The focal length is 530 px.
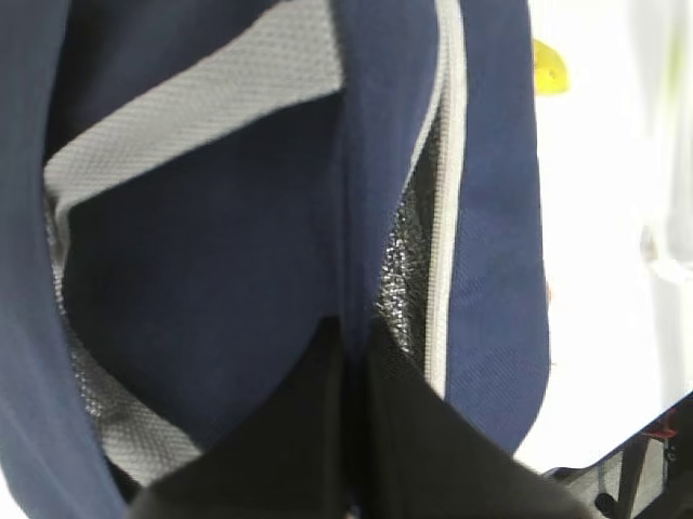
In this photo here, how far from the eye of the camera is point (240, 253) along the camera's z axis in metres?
0.115

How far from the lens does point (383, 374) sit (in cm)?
9.3

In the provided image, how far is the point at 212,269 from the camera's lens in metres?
0.115

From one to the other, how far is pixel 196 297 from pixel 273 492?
0.216ft

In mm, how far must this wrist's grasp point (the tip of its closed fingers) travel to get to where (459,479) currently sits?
59

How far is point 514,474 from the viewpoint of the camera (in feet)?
0.210

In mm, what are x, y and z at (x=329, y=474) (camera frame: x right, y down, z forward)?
(-2, 27, 63)

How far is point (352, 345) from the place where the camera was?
105 mm

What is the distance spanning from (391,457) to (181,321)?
0.215 feet

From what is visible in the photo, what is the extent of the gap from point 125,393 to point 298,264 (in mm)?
50

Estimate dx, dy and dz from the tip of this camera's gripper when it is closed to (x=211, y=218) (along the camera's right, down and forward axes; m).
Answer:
(-0.031, -0.037, -0.007)

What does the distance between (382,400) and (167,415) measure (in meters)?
0.061

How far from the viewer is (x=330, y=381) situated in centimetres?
9.0

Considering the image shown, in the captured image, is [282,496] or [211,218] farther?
[211,218]

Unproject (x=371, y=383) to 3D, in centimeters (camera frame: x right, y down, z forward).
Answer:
(0.4, 2.4, 9.1)

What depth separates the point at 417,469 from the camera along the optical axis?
0.211ft

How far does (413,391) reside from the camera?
0.287ft

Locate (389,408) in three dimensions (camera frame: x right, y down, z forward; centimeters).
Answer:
(0.7, 2.6, 8.2)

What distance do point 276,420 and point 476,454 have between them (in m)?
0.028

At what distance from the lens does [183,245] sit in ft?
0.376

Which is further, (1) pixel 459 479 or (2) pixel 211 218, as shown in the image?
(2) pixel 211 218

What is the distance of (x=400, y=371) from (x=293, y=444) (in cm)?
3.0
